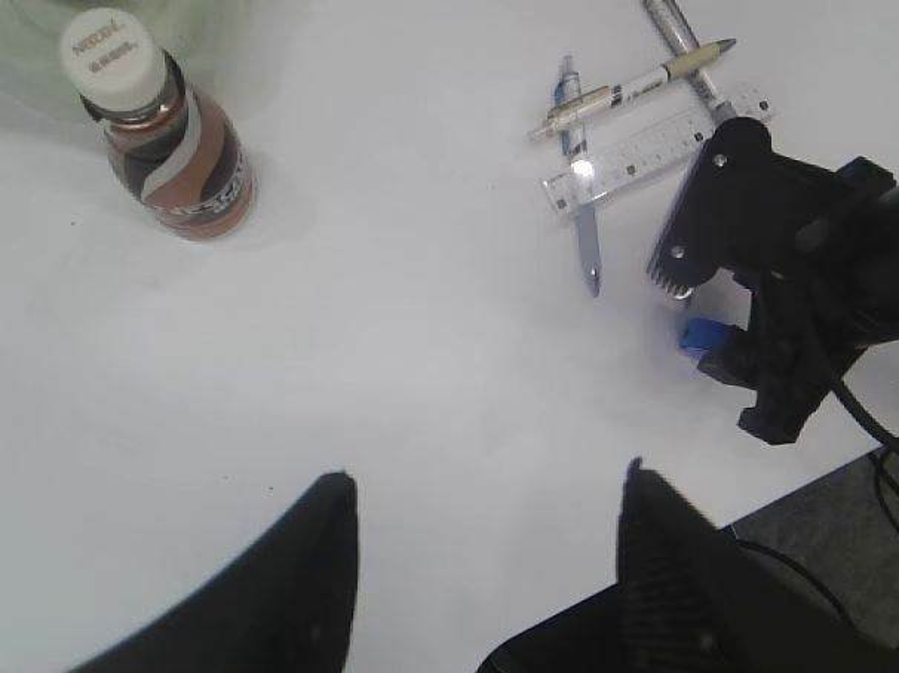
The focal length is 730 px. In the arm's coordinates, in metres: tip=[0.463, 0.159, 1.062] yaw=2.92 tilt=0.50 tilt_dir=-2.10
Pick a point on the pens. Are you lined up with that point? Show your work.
Pens: at (589, 249)
Going straight down, the gripper lands at: (397, 439)
Gap right in the picture ≈ 0.112 m
Gap up in the picture ≈ 0.113 m
Picture right, in the arm's axes = (cos(yaw), sin(yaw)) = (cos(2.92), sin(2.92)) = (-0.976, 0.220)
Picture up, in the arm's axes = (-sin(yaw), cos(yaw)) = (-0.220, -0.976)
Move = gap right × picture right + gap up × picture up = 0.112 × (-0.976, 0.220) + 0.113 × (-0.220, -0.976) = (-0.134, -0.086) m
Goal = tip + move = (0.463, 0.159) + (-0.134, -0.086) = (0.329, 0.073) m
Distance to move = √((-0.134)² + (-0.086)²) = 0.159 m
Lined up (within 0.02 m)? 0.159 ≥ 0.02, so no
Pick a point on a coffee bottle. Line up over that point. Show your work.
Coffee bottle: at (156, 126)
Going straight down, the gripper lands at: (397, 439)
Gap right in the picture ≈ -0.101 m
Gap up in the picture ≈ 0.125 m
Picture right, in the arm's axes = (cos(yaw), sin(yaw)) = (cos(2.92), sin(2.92)) = (-0.976, 0.220)
Picture up, in the arm's axes = (-sin(yaw), cos(yaw)) = (-0.220, -0.976)
Move = gap right × picture right + gap up × picture up = -0.101 × (-0.976, 0.220) + 0.125 × (-0.220, -0.976) = (0.071, -0.144) m
Goal = tip + move = (0.463, 0.159) + (0.071, -0.144) = (0.534, 0.015) m
Distance to move = √(0.071² + (-0.144)²) = 0.161 m
Lined up to begin with (within 0.02 m)? 0.161 ≥ 0.02, so no
